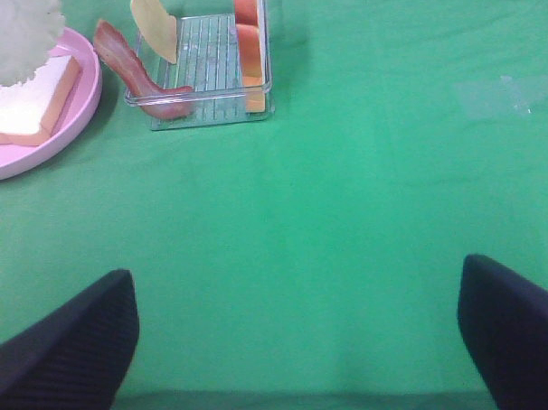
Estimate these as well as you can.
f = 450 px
The distance from the camera to the plate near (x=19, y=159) is 39.3 cm.
From the fingertips, the distance to the cheese slice near (x=33, y=103) comes to 40.6 cm.
With respect to the fingers, the plate is located on the left.
